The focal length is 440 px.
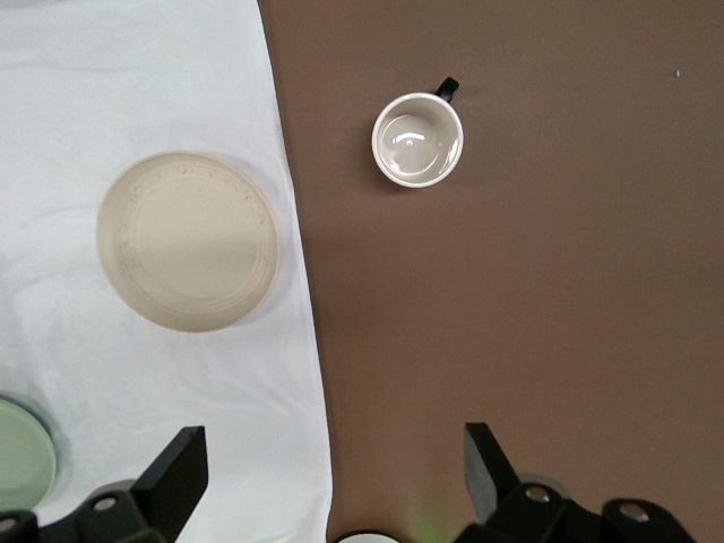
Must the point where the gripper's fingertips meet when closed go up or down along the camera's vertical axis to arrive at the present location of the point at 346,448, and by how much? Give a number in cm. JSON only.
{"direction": "down", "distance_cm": 19.4}

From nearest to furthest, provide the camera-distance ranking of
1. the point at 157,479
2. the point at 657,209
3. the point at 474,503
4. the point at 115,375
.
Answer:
1. the point at 157,479
2. the point at 474,503
3. the point at 657,209
4. the point at 115,375

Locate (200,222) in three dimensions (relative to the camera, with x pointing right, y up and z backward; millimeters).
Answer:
(-207, 64, -552)

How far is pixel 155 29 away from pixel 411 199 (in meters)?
0.363

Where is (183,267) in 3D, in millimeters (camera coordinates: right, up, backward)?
(-233, 7, -562)

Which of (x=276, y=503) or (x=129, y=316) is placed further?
(x=276, y=503)

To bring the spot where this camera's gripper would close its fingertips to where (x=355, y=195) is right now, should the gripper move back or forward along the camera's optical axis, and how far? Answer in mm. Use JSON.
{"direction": "forward", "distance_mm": 391}

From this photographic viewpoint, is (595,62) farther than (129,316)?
No

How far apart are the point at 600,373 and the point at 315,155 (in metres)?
0.488

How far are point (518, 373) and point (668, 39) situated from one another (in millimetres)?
451

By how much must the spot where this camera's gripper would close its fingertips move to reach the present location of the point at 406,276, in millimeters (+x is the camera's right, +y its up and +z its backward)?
(66, 55, -414)

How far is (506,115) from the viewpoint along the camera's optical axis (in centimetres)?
53.4

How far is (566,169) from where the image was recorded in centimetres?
54.7

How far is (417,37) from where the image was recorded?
515mm

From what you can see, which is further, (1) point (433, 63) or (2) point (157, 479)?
(1) point (433, 63)

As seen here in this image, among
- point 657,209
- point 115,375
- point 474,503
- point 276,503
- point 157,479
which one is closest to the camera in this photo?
point 157,479

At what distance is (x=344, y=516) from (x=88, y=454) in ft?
1.256

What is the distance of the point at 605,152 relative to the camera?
1.777 ft

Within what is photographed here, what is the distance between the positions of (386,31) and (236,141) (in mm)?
222

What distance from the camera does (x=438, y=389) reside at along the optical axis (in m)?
0.612

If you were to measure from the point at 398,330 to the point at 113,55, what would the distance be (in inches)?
19.19

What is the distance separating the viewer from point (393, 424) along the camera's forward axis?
2.048 ft

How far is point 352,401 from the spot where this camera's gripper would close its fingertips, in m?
0.468

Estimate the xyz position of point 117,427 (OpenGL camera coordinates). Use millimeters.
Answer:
(-351, -218, -615)

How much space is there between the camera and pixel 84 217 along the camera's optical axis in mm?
556

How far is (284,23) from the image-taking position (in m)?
0.511

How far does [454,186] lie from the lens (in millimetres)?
552
